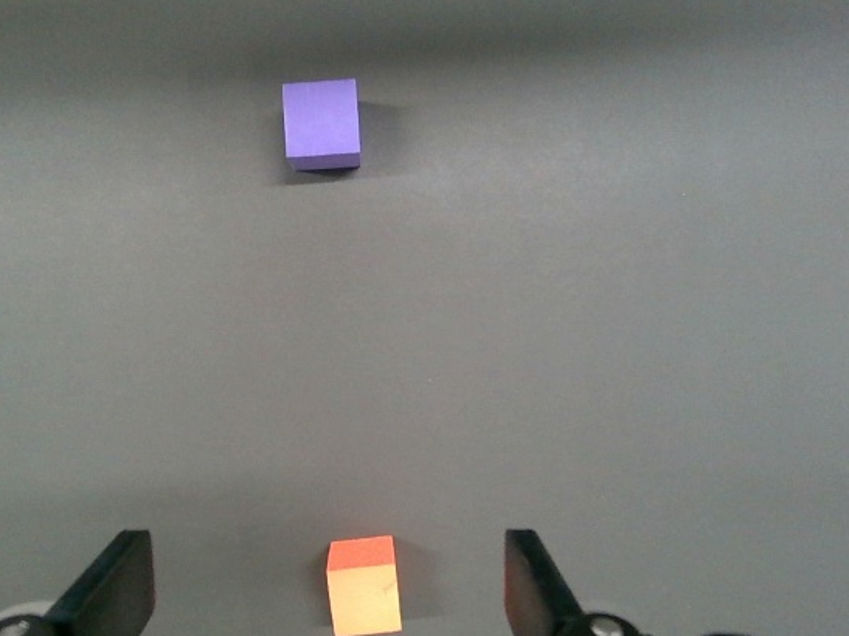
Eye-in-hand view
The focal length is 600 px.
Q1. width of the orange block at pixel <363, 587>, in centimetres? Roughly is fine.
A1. 6 cm.

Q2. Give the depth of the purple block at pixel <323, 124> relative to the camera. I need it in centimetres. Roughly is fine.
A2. 50 cm.

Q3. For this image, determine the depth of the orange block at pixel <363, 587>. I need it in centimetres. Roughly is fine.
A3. 53 cm.

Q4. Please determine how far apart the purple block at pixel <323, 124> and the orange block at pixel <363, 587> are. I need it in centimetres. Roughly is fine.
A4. 40 cm.

